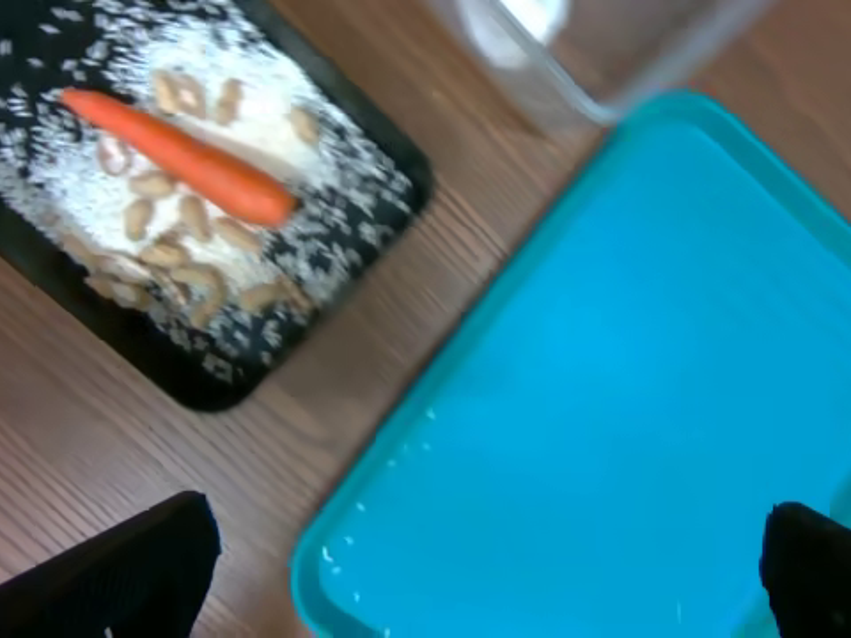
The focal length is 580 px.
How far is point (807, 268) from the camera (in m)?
0.39
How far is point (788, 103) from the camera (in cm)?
38.7
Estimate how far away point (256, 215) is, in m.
0.31
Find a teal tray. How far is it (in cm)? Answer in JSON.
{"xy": [695, 371], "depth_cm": 38.5}
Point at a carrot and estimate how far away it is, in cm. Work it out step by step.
Pixel: (247, 194)
Edges: (62, 91), (287, 216)
Size in pixels = √((287 − 62)² + (216 − 91)²) = 257 px
True size ≈ 13.6 cm
Depth = focal length × true size / size in pixels = 580 × 13.6 / 257 = 30.7 cm
